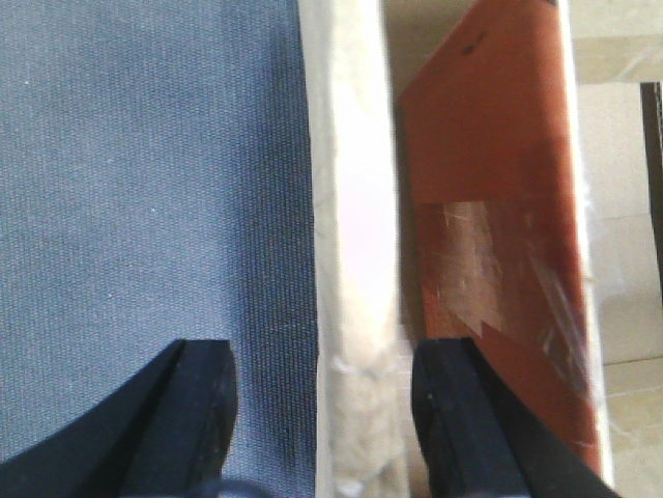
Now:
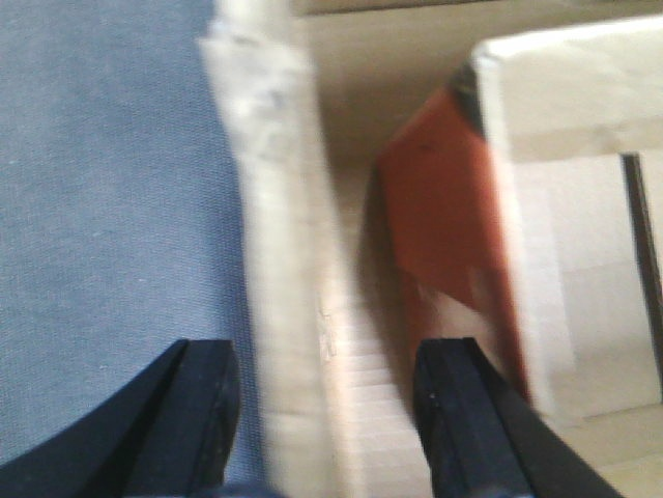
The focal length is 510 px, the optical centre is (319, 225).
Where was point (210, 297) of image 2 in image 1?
[224, 230]
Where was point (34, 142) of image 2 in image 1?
[51, 63]
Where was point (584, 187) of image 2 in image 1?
[603, 137]
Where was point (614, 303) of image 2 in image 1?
[626, 254]
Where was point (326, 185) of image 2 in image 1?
hidden
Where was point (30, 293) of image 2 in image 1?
[41, 217]
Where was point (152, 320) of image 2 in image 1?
[165, 250]
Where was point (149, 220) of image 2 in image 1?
[165, 149]
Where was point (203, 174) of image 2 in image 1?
[222, 106]
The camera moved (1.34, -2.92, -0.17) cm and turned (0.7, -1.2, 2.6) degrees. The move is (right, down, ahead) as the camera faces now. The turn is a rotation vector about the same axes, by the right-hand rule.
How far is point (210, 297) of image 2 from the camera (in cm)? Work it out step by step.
Match in image 1: (224, 230)
Lens distortion: small
Without the rotation = (224, 230) rotated by (-0.7, 1.2, -2.6) degrees = (235, 240)
Parallax in y = 240 - 297 = -57 px
Pixels from centre = 240 - 225 = 15 px
Depth = (focal length · move down - pixels from centre · move ahead) / parallax = (510 · (-2.92) - 15 · (-0.17)) / (-57) = (-1489.2 - (-2.55)) / (-57) = -1486.65 / (-57) = 26.1 cm
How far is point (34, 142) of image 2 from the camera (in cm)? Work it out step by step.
Match in image 1: (51, 63)
Lens distortion: small
Without the rotation = (51, 63) rotated by (-0.7, 1.2, -2.6) degrees = (59, 83)
Parallax in y = 83 - 142 = -59 px
Pixels from centre = 83 - 225 = -142 px
Depth = (focal length · move down - pixels from centre · move ahead) / parallax = (510 · (-2.92) - (-142) · (-0.17)) / (-59) = (-1489.2 - 24.14) / (-59) = -1513.34 / (-59) = 25.6 cm
